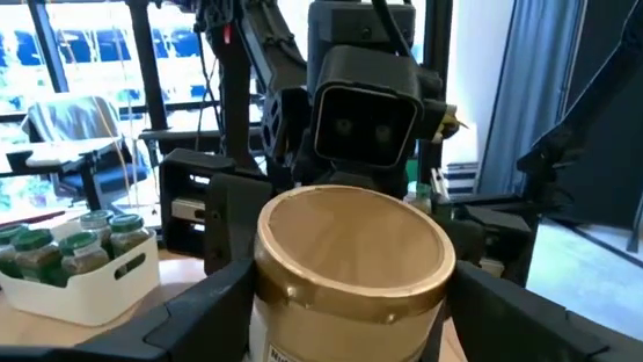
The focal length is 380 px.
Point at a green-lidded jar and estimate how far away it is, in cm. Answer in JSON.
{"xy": [5, 233], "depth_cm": 48.3}
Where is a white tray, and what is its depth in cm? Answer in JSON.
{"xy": [97, 296], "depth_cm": 46.3}
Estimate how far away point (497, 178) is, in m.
2.70
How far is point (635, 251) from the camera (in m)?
2.18
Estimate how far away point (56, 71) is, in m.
2.74
